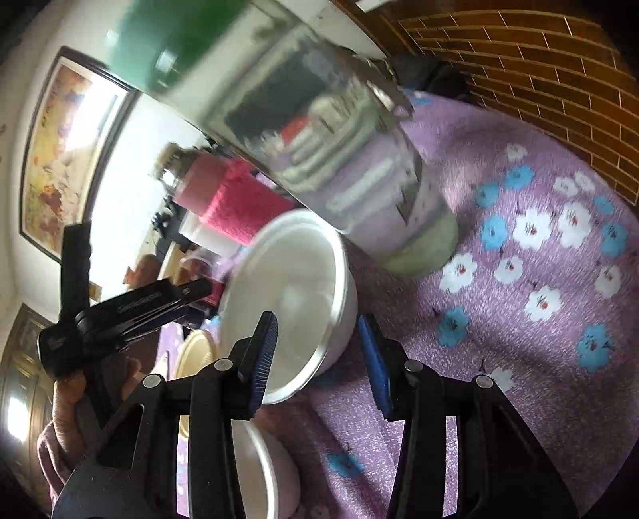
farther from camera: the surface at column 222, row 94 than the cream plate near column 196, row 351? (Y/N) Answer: N.
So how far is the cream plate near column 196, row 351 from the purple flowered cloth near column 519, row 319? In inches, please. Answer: I'd say 13.8 inches.
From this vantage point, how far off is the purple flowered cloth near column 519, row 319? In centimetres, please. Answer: It's roughly 9.5 centimetres from the lens.
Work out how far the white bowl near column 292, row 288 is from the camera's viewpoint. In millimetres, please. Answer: Around 227 millimetres.
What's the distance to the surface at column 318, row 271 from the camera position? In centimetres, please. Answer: The camera is 20.6 centimetres from the surface at column 318, row 271.
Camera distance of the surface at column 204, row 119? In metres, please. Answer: Maybe 0.070 metres.
